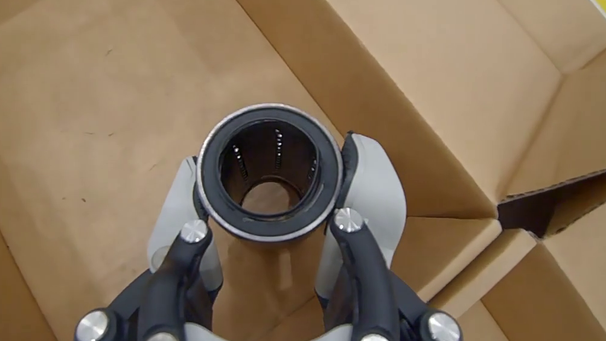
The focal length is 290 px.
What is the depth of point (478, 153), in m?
0.120
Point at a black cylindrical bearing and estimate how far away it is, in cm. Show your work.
Pixel: (268, 225)
Opposite edges: (197, 173), (341, 173)
Size in pixels = 341 - 197 = 144 px
True size ≈ 5.2 cm
Distance = focal length * true size / size in pixels = 290 * 5.2 / 144 = 10.5 cm
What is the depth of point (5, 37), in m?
0.188
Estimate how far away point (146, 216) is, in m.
0.168
